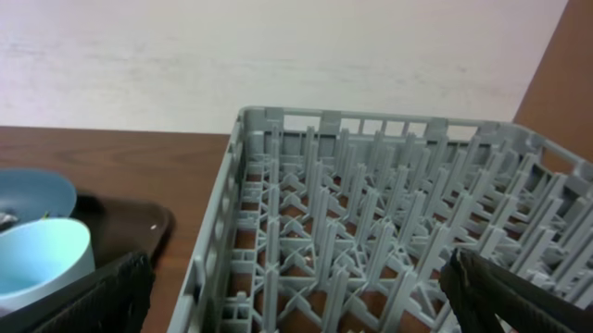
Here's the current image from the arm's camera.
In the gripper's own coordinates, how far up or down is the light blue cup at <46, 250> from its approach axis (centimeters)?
Down: 10.1 centimeters.

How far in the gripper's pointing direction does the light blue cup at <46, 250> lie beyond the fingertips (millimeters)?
About 128 millimeters.

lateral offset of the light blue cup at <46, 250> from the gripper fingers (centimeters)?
Left: 21.2 centimeters.

